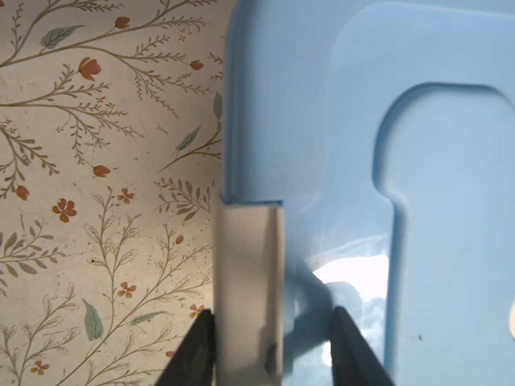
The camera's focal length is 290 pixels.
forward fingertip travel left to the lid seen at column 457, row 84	3cm
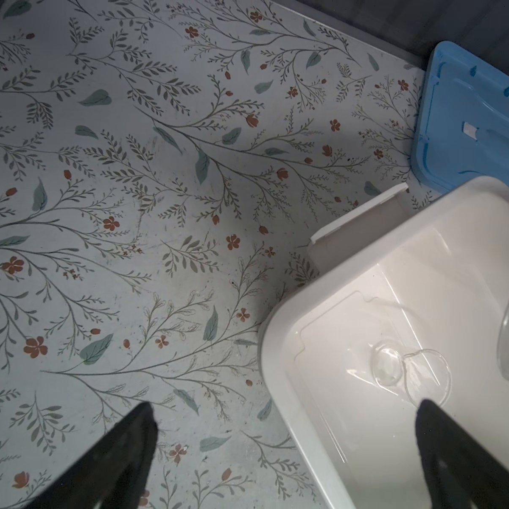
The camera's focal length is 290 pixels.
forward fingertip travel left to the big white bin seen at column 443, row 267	20cm
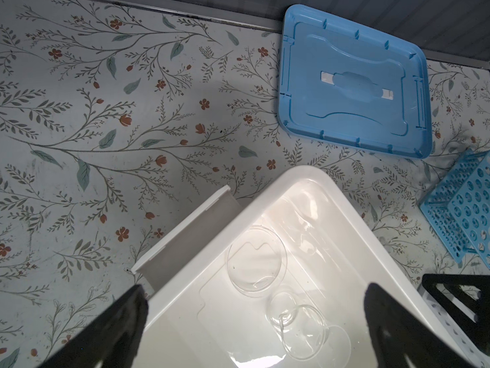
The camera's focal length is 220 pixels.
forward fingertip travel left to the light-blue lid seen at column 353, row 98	38cm
